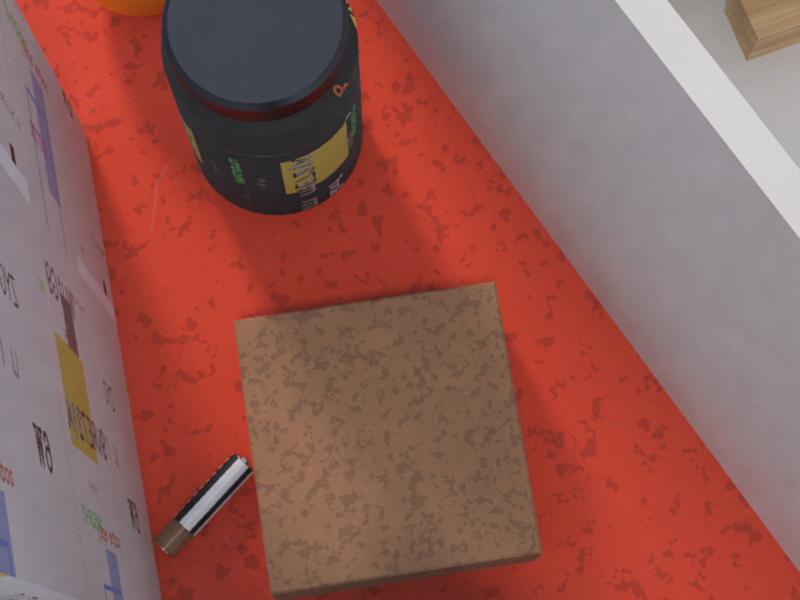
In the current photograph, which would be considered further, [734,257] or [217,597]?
[217,597]

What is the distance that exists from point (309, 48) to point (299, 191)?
0.297 ft

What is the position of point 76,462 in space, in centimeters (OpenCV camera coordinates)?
(-9.4, 4.7, 49.5)

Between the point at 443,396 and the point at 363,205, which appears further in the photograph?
the point at 363,205

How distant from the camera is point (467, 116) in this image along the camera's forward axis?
67.2cm

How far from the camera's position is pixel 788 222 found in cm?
44.0

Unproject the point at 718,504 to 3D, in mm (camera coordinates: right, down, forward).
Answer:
(121, 78, 643)

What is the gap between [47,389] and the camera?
46.9 cm

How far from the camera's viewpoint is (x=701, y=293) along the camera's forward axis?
0.54 meters

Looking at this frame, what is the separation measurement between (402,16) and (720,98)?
24.3 centimetres

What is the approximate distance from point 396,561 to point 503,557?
1.49 inches

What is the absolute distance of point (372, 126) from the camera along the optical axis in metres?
0.68

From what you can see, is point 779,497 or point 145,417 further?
point 145,417

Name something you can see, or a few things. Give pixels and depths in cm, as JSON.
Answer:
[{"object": "jar", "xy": [267, 96], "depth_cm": 55.4}]

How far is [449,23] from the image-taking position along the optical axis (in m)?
0.61

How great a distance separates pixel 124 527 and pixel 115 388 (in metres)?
0.07

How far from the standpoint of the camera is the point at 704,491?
64.4 centimetres

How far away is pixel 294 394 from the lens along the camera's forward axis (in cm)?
61.4
